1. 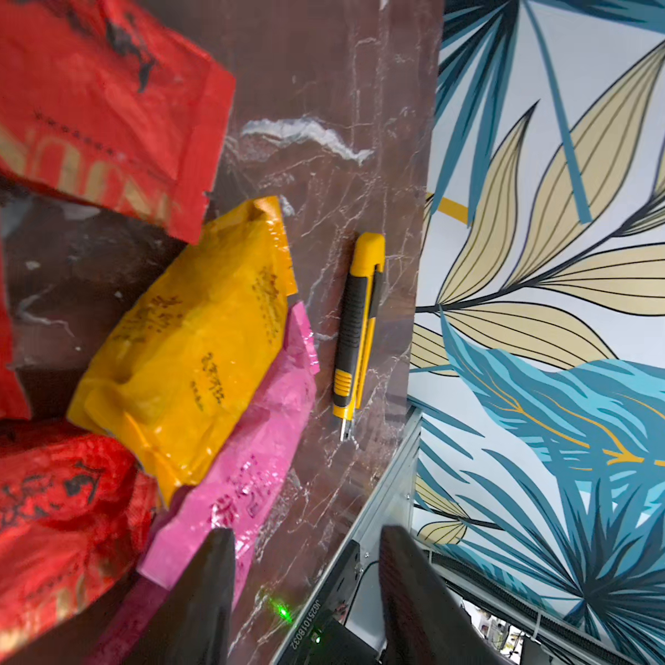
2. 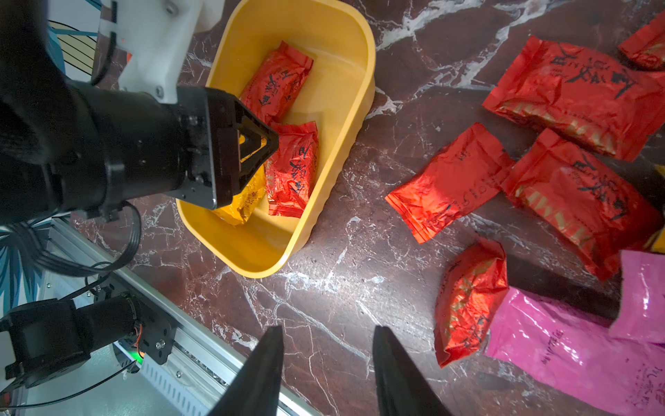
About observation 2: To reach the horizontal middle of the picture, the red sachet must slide left.
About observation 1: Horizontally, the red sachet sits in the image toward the left.
